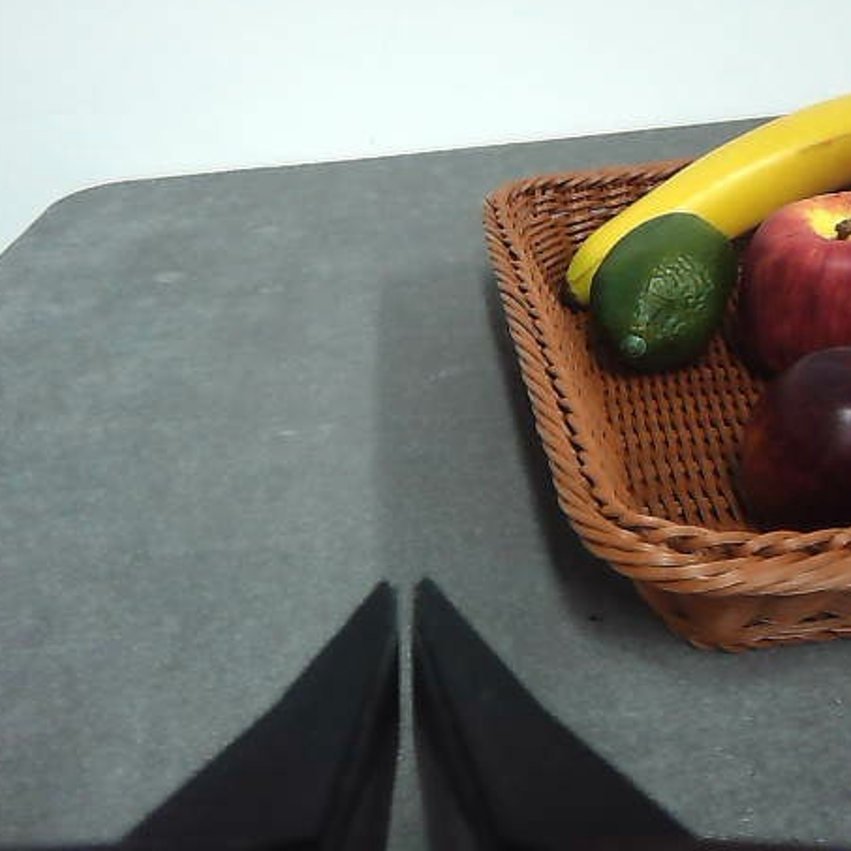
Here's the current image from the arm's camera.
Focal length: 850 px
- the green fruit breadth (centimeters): 5.2
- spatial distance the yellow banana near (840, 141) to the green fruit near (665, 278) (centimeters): 11.6
